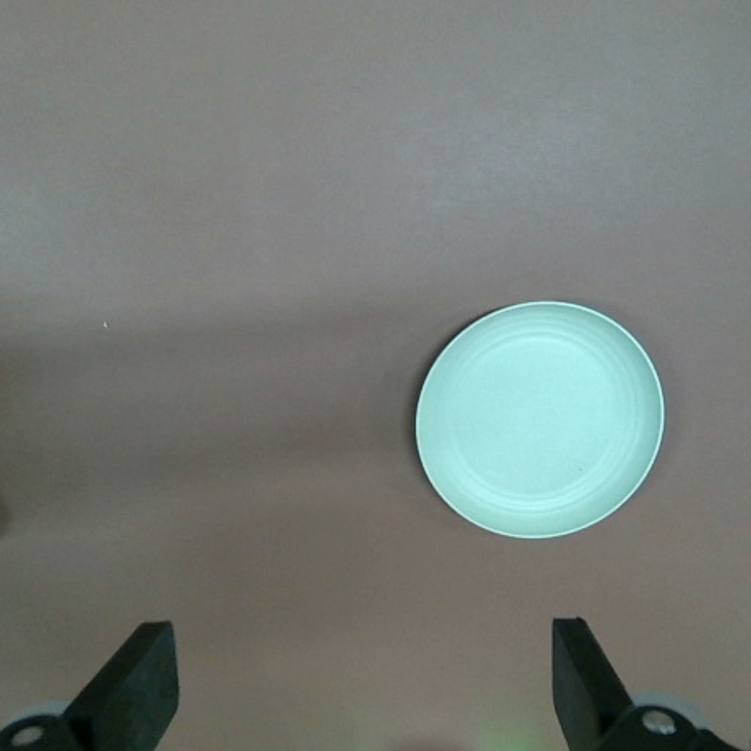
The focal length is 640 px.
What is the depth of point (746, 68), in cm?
51.7
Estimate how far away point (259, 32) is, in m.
0.516
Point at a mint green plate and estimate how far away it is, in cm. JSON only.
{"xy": [540, 405], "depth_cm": 58.9}
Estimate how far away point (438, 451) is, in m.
0.595
